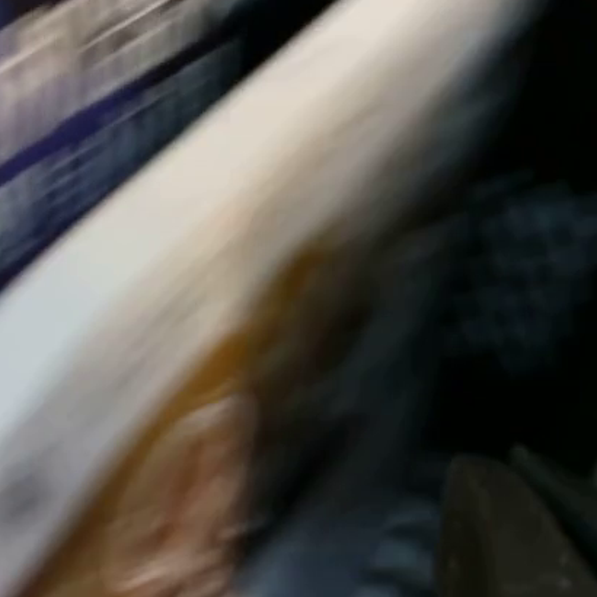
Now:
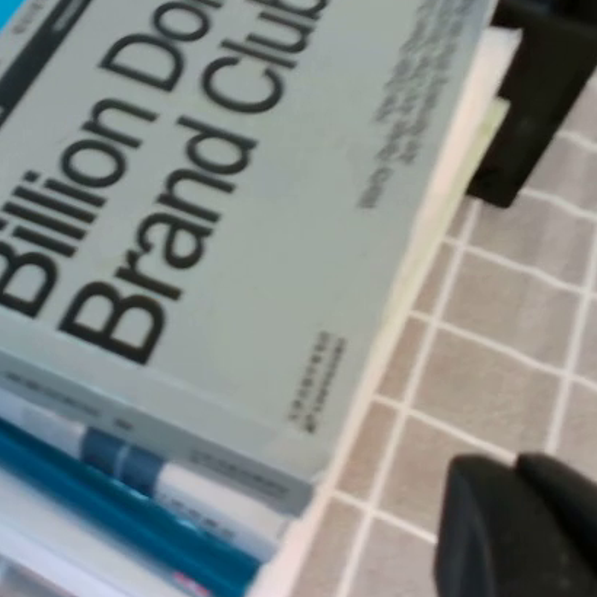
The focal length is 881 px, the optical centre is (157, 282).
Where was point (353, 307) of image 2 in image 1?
out of view
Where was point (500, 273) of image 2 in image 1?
out of view
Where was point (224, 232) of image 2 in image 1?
out of view
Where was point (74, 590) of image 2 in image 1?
out of view
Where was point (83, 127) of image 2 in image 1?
out of view
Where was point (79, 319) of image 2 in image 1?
out of view
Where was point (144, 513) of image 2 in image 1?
out of view
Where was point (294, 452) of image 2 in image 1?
out of view
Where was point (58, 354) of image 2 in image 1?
out of view
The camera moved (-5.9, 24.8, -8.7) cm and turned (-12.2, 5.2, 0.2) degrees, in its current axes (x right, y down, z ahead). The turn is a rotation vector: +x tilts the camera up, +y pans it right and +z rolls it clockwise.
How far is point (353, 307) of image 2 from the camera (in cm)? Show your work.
Match in image 1: out of view, so can't triangulate
Estimated depth ≈ 20.3 cm
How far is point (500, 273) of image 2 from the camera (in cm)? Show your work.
Match in image 1: out of view, so can't triangulate
Estimated depth ≈ 33.8 cm
